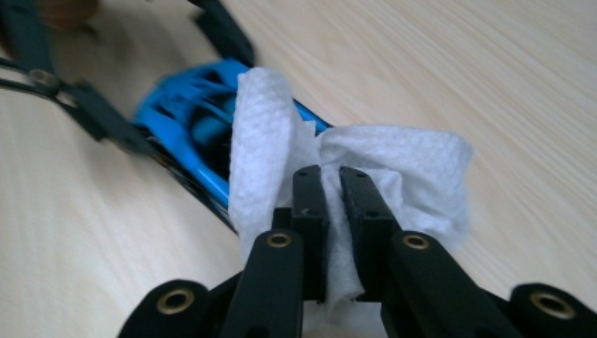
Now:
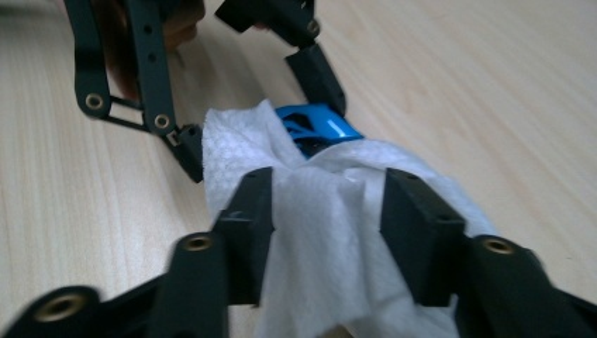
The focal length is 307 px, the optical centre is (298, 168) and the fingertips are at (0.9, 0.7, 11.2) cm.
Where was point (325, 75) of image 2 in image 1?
[230, 28]
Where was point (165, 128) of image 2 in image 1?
[46, 83]
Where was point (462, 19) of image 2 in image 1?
out of view
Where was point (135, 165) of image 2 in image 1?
[46, 138]
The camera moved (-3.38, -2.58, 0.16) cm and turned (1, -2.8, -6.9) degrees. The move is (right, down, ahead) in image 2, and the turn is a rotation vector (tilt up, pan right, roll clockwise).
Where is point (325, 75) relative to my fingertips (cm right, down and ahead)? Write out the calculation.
Match in image 1: (230, 28)
Lens distortion: small
Without the rotation = (230, 28) rotated by (-1, 2.8, 6.9) degrees = (263, 29)
Parallax in x = 263 - 325 = -62 px
Pixels from centre = 263 - 298 = -35 px
Depth = (focal length * move right - pixels from centre * move ahead) / parallax = (307 * (-3.38) - (-35) * 0.16) / (-62) = (-1037.66 - (-5.6)) / (-62) = -1032.06 / (-62) = 16.6 cm
Right of the camera = (x - centre x) * depth / focal length = (325 - 298) * 16.6 / 307 = 1.5 cm
Down from the camera = (y - centre y) * depth / focal length = (75 - 168) * 16.6 / 307 = -5.0 cm
Offset = (right, down, depth) - fingertips = (1.5, -5.0, 16.6) - (0.9, 0.7, 11.2) = (0.6, -5.7, 5.4) cm
Would closing now pinch that exact spot? no
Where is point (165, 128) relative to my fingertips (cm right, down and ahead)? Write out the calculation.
Match in image 1: (46, 83)
Lens distortion: small
Without the rotation = (46, 83) rotated by (-1, 2.8, 6.9) degrees = (82, 64)
Parallax in x = 82 - 165 = -83 px
Pixels from centre = 82 - 298 = -216 px
Depth = (focal length * move right - pixels from centre * move ahead) / parallax = (307 * (-3.38) - (-216) * 0.16) / (-83) = (-1037.66 - (-34.56)) / (-83) = -1003.1 / (-83) = 12.1 cm
Right of the camera = (x - centre x) * depth / focal length = (165 - 298) * 12.1 / 307 = -5.2 cm
Down from the camera = (y - centre y) * depth / focal length = (128 - 168) * 12.1 / 307 = -1.6 cm
Offset = (right, down, depth) - fingertips = (-5.2, -1.6, 12.1) - (0.9, 0.7, 11.2) = (-6.1, -2.3, 0.9) cm
Would closing now pinch that exact spot? no
